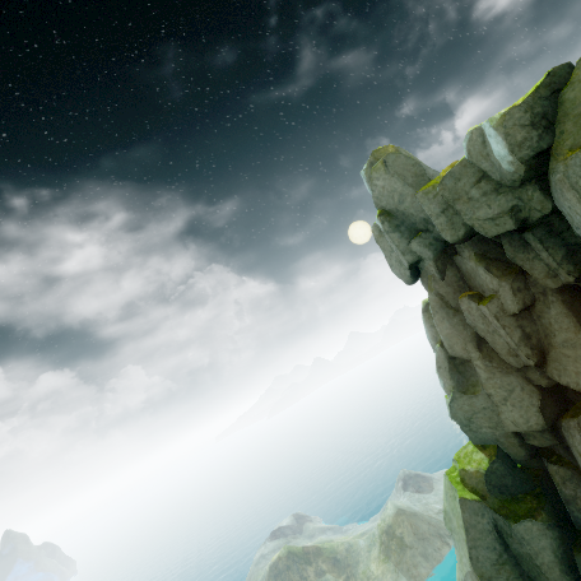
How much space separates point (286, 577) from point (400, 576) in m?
13.7

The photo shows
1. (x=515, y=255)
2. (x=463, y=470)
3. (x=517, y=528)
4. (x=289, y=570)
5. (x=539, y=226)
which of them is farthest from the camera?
(x=289, y=570)

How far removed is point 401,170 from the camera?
16.8 m

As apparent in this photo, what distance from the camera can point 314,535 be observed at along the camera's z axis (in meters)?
64.3

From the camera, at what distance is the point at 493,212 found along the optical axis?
40.0ft

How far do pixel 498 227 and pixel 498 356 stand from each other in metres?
5.86

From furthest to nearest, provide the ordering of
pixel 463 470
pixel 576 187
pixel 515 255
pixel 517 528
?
pixel 463 470 → pixel 517 528 → pixel 515 255 → pixel 576 187

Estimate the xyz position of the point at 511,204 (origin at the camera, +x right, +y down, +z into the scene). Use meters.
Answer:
(6.83, -2.66, 11.72)

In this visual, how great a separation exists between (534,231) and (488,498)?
11193 mm

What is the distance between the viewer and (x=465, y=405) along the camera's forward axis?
56.1ft

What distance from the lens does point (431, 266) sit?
54.5ft

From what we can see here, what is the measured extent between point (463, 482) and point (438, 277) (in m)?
8.82

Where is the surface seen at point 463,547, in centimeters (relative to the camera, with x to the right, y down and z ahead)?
(710, 1030, 1632)

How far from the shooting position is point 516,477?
1652cm

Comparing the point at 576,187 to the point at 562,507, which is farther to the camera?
the point at 562,507

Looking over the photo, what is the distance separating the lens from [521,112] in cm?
968

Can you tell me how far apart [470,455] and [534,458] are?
2.57 metres

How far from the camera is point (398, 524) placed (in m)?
47.0

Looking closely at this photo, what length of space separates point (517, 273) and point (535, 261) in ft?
3.50

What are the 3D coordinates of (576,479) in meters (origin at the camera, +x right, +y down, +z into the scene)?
(11.05, 7.20, 14.92)

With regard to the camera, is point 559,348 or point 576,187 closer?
point 576,187

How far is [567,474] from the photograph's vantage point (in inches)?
596

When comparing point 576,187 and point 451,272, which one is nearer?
point 576,187
